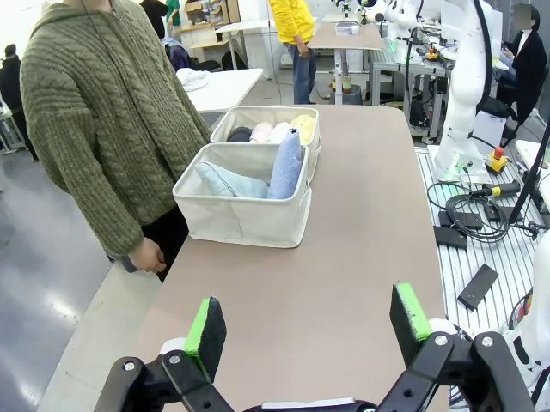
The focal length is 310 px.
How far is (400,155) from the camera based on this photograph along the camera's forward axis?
103.4cm

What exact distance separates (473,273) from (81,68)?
1140 mm

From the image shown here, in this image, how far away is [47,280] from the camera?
1683 millimetres

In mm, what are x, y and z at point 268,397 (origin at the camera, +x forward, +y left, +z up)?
(455, 0, -307)

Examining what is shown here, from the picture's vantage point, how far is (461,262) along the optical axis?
0.838 m

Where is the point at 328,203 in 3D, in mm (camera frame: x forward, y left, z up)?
(832, -163, 24)

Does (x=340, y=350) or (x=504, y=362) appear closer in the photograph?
(x=504, y=362)

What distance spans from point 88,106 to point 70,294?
1.573 metres

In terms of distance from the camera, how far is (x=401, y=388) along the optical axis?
0.072m

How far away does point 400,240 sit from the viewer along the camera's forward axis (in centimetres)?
72.1

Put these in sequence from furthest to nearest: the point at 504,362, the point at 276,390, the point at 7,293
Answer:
1. the point at 7,293
2. the point at 276,390
3. the point at 504,362

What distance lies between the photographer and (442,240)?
886 millimetres

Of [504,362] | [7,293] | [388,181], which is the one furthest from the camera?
[7,293]

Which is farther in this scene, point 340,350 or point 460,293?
point 460,293

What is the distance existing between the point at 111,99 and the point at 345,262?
61.0cm

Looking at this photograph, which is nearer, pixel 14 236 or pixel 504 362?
pixel 504 362

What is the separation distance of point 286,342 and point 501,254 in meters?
0.800

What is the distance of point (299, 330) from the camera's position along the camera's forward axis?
1.816ft

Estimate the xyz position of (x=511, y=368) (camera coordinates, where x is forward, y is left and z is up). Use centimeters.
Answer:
(6.6, -7.5, -4.8)

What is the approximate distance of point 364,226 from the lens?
2.518 ft

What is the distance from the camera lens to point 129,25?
56.1cm

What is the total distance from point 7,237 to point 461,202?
307.7 cm

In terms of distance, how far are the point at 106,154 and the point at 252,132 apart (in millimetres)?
456
